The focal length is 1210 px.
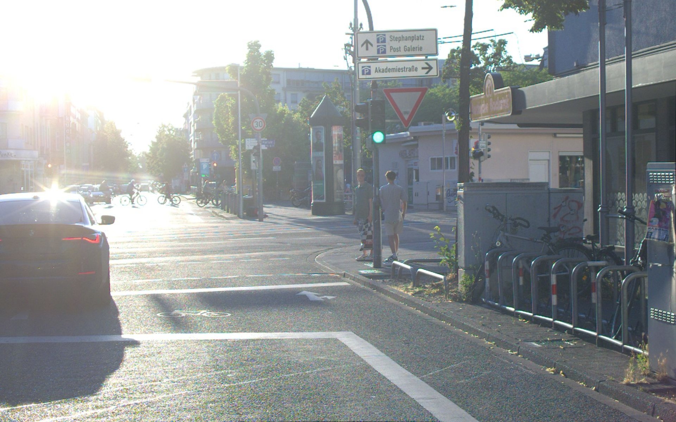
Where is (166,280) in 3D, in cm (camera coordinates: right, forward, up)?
(-279, 1982, -120)

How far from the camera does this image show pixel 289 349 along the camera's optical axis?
11.5m

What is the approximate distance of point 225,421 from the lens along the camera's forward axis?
25.8ft

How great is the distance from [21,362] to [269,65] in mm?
48295

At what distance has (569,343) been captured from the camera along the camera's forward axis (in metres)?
11.4

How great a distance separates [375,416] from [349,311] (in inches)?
272

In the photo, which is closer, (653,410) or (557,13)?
(653,410)

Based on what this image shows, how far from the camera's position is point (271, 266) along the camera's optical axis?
2336cm

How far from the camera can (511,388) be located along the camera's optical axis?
30.5 ft

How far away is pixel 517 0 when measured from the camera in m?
16.0

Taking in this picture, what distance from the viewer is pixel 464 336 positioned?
12.5 metres

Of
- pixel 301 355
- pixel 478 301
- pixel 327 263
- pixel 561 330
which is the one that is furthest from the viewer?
pixel 327 263

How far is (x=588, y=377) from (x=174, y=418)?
343 cm

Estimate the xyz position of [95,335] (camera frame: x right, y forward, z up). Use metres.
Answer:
(-2.51, 12.58, -1.33)

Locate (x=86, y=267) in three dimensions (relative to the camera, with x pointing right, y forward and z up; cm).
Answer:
(-295, 1429, -71)

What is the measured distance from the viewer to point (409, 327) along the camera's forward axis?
1345 cm

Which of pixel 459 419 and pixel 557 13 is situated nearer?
pixel 459 419

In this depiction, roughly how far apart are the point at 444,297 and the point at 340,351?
4.99m

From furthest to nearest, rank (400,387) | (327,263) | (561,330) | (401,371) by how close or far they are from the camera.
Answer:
(327,263) > (561,330) > (401,371) > (400,387)

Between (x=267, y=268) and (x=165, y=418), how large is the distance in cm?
1465

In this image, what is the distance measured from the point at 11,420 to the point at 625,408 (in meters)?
4.28

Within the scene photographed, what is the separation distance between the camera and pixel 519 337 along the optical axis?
11.9 metres

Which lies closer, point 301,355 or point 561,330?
point 301,355
